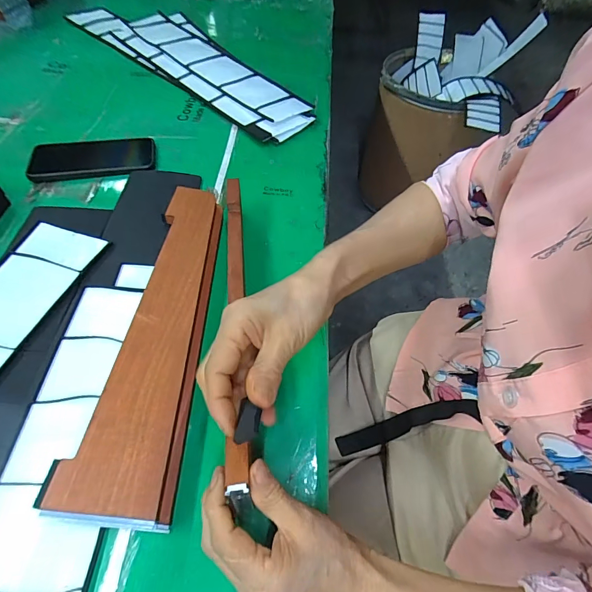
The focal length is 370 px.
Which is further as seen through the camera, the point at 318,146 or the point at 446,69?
the point at 446,69

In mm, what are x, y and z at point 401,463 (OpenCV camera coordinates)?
(124, 194, 432)

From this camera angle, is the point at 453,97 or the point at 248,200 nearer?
the point at 248,200

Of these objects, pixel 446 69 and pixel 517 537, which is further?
pixel 446 69

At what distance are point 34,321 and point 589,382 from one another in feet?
1.499

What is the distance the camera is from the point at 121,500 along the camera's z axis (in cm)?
27.3

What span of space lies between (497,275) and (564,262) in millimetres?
38

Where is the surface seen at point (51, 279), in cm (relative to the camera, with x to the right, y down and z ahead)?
(-26.6, -1.9, 40.9)

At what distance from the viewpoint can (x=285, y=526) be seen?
0.797 ft

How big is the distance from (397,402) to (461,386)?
88 mm

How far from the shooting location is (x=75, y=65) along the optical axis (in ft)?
2.280

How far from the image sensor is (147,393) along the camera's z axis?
31.7 centimetres

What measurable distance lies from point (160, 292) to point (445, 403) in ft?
1.025

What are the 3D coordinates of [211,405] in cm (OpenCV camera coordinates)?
(-4.9, 6.4, 22.0)

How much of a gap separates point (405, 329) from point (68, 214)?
0.453m

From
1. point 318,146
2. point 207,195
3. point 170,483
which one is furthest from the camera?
point 318,146

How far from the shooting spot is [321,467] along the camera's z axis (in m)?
0.327

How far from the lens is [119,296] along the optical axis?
405 millimetres

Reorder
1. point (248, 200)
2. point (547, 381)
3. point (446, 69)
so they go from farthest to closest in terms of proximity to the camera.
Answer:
1. point (446, 69)
2. point (248, 200)
3. point (547, 381)

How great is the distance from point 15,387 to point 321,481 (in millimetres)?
288

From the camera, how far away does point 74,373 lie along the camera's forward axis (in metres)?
0.355

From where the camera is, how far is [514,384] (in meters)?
0.211

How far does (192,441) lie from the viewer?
327mm
